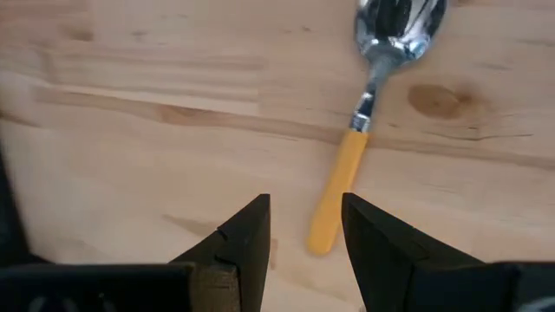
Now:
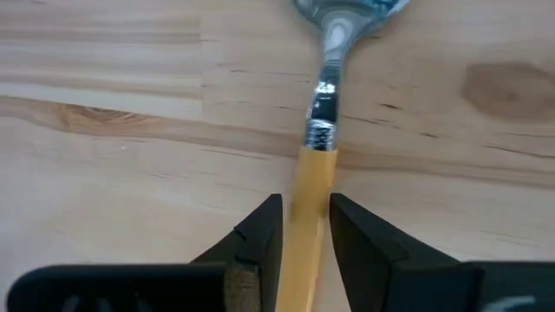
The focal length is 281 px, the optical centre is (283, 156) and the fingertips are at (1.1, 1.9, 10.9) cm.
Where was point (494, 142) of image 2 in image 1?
[428, 129]
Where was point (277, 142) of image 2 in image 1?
[307, 130]
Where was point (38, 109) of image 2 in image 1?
[146, 108]
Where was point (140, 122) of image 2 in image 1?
[215, 117]
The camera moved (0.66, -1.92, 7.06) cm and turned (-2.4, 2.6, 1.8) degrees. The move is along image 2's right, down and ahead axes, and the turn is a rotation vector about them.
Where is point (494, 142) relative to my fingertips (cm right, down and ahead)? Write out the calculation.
Match in image 1: (428, 129)
Lens distortion: small
Corrected for the turn = (428, 129) rotated by (2.4, -2.6, -1.8) degrees = (412, 114)
Disparity in x = 412 - 494 = -82 px
Pixels from centre = 412 - 283 = 129 px
Depth = (focal length * move right - pixels from centre * move ahead) / disparity = (281 * 0.66 - 129 * 7.06) / (-82) = (185.46 - 910.74) / (-82) = -725.28 / (-82) = 8.8 cm
Right of the camera = (x - centre x) * depth / focal length = (494 - 283) * 8.8 / 281 = 6.6 cm
Down from the camera = (y - centre y) * depth / focal length = (142 - 156) * 8.8 / 281 = -0.4 cm
Offset = (right, down, depth) - fingertips = (6.6, -0.4, 8.8) - (1.1, 1.9, 10.9) = (5.5, -2.3, -2.1) cm
If I closed now, would that point be between the fingertips? no
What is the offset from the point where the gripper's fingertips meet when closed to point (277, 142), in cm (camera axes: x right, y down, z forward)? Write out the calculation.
Match in image 1: (307, 130)
Lens distortion: small
Corrected for the turn = (307, 130) rotated by (2.4, -2.6, -1.8) degrees = (293, 118)
Disparity in y = 118 - 142 = -24 px
Pixels from centre = 118 - 156 = -38 px
Depth = (focal length * move down - pixels from centre * move ahead) / disparity = (281 * (-1.92) - (-38) * 7.06) / (-24) = (-539.52 - (-268.28)) / (-24) = -271.24 / (-24) = 11.3 cm
Right of the camera = (x - centre x) * depth / focal length = (277 - 283) * 11.3 / 281 = -0.2 cm
Down from the camera = (y - centre y) * depth / focal length = (142 - 156) * 11.3 / 281 = -0.6 cm
Offset = (right, down, depth) - fingertips = (-0.2, -0.6, 11.3) - (1.1, 1.9, 10.9) = (-1.3, -2.5, 0.4) cm
If I closed now, would that point be between the fingertips? no
